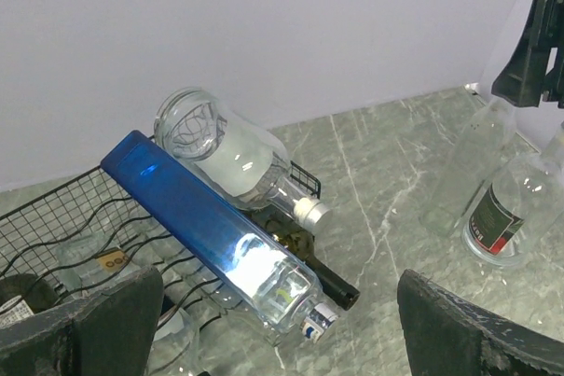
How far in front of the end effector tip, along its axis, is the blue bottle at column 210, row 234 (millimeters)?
156
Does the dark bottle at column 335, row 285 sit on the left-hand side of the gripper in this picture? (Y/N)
N
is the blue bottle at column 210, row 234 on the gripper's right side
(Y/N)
N
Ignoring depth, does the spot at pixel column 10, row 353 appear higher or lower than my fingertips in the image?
lower
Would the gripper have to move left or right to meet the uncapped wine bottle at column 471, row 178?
right
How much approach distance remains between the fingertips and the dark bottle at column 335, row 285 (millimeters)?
171
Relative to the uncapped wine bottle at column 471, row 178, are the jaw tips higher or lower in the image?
lower
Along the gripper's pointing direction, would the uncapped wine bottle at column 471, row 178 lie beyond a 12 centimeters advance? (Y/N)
Y
